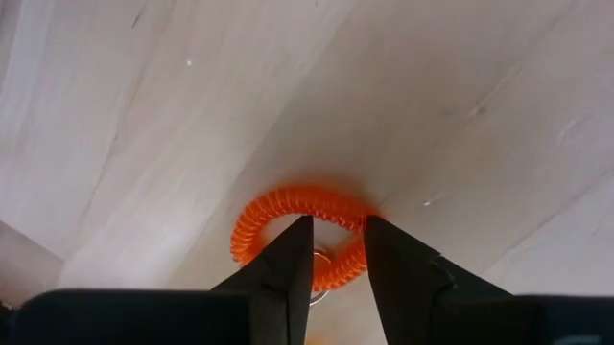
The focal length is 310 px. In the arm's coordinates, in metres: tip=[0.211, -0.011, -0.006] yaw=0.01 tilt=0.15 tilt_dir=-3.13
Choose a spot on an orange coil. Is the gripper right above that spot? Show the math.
Orange coil: pixel (312, 200)
Where the gripper would land: (339, 224)
Gap right in the picture: about -0.010 m
Gap up in the picture: about 0.009 m
Picture right, in the arm's axes = (cos(yaw), sin(yaw)) = (cos(0.01), sin(0.01)) = (1.000, 0.010)
Picture up, in the arm's axes = (-sin(yaw), cos(yaw)) = (-0.010, 1.000)
Move = gap right * picture right + gap up * picture up = -0.010 * (1.000, 0.010) + 0.009 * (-0.010, 1.000) = (-0.010, 0.009) m
New position = tip + move = (0.211, -0.011) + (-0.010, 0.009) = (0.201, -0.002) m
Length of the move = sqrt((-0.010)^2 + 0.009^2) = 0.013 m
Lined up (within 0.02 m)? 0.013 < 0.02, so yes
